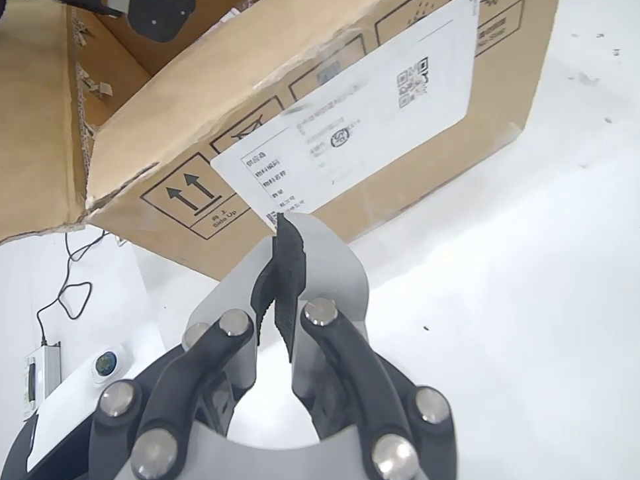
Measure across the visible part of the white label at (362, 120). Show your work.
Physical size ≈ 12.8 cm
Endpoints: (244, 199), (475, 46)
Size in the image = √((475 - 244)² + (199 - 46)²) = 277 px
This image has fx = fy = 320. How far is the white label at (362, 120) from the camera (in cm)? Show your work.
Distance = focal length × physical size / size in the image = 320 × 12.8 / 277 = 14.8 cm
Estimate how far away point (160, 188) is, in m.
0.134
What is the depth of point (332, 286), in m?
0.095
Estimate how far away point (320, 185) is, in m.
0.171
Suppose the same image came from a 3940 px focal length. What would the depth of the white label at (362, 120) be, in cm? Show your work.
Distance = focal length × physical size / size in the image = 3940 × 12.8 / 277 = 182.1 cm
